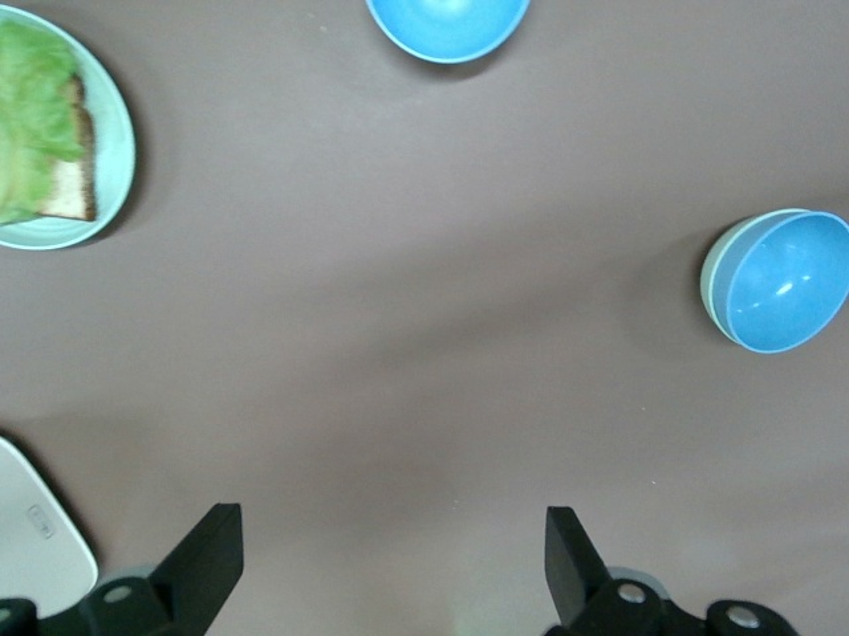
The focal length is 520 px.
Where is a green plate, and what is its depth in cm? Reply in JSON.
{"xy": [45, 232], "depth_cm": 47.6}
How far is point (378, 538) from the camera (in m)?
0.604
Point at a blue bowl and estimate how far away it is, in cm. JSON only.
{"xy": [776, 270], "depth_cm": 50.6}
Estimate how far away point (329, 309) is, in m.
0.516
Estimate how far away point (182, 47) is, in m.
0.446
